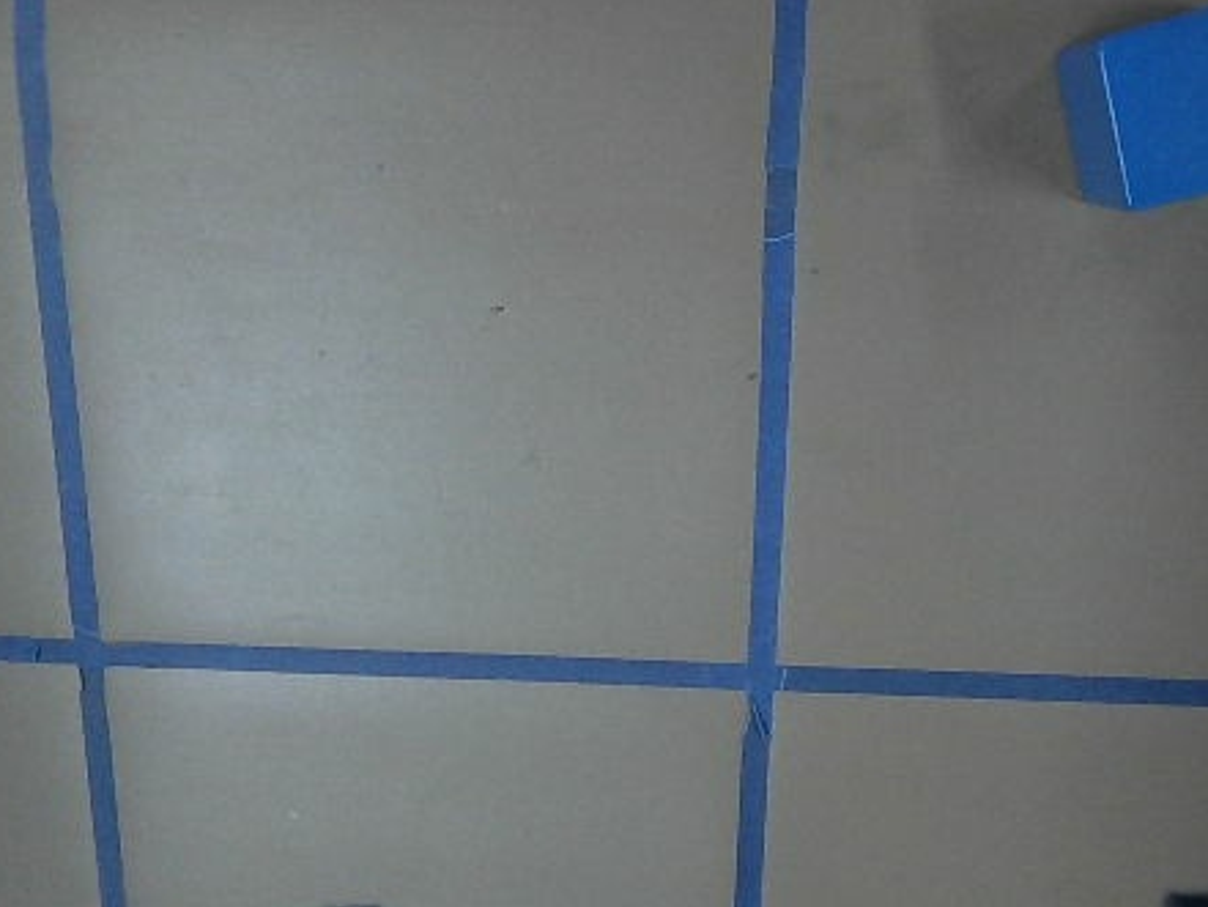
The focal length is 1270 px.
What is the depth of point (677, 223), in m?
0.418
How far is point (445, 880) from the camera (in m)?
0.483
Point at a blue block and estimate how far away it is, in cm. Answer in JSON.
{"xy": [1179, 102], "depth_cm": 35.2}
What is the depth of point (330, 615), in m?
0.458
